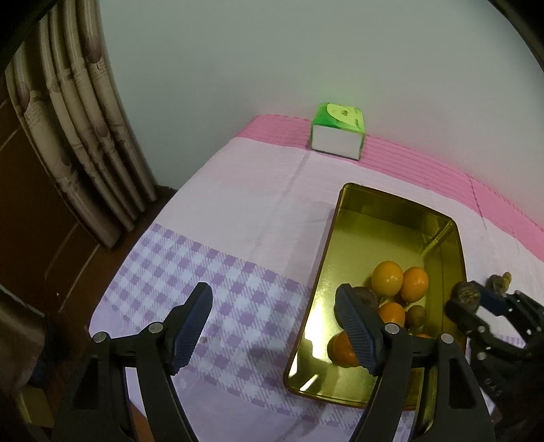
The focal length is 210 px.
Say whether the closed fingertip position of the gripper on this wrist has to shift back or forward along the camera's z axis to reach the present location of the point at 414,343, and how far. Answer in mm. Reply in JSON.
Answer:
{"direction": "back", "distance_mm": 69}

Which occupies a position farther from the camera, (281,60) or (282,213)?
(281,60)

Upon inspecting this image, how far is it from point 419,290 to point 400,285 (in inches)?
0.94

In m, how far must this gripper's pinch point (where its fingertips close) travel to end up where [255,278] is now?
0.10

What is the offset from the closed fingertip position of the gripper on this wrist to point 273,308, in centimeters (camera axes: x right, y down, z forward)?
(0.1, 4.5, 7.2)

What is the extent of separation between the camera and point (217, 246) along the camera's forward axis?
0.25 meters

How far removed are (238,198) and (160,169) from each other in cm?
78.8

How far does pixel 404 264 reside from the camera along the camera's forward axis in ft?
0.73

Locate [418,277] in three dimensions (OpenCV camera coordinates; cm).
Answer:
(15.5, 5.0, 17.9)

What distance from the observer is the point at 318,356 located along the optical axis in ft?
0.56

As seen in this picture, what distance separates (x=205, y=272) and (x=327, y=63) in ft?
1.49

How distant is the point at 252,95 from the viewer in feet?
1.47

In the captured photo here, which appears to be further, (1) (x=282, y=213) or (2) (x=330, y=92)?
(2) (x=330, y=92)

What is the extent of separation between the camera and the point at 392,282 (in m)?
0.18

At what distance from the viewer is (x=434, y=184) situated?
1.044 feet

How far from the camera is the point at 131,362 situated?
0.187 feet

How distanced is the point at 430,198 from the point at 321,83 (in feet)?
1.07

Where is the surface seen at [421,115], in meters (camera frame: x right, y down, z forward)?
(0.322, -0.250, 0.317)

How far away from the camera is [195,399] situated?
14.5 centimetres

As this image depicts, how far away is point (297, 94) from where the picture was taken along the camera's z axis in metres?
0.41

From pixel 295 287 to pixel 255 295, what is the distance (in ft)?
0.14

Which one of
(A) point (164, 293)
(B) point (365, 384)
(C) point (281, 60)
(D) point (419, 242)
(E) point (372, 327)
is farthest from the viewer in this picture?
(C) point (281, 60)

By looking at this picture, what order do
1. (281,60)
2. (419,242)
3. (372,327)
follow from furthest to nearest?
(281,60) > (419,242) > (372,327)

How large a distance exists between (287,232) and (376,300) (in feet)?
0.44

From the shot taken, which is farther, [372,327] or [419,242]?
[419,242]

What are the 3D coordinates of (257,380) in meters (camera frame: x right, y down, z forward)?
(-0.014, 0.141, 0.160)

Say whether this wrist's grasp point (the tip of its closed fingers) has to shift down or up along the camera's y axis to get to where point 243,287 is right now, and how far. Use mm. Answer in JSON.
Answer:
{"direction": "down", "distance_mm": 26}
